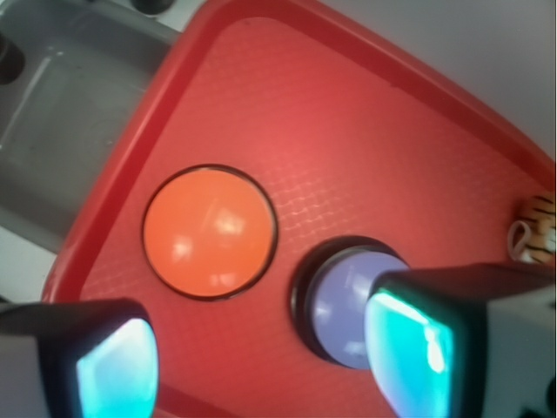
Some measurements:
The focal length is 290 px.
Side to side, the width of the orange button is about 7.3 centimeters.
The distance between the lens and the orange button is 15.6 centimeters.
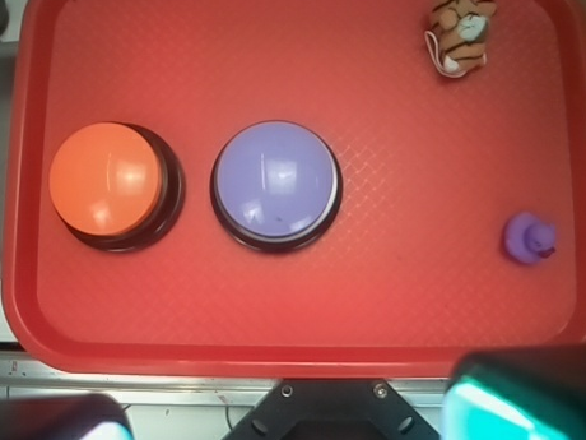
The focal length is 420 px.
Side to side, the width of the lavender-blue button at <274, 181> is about 8.0 centimeters.
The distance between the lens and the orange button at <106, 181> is 25.1 centimeters.
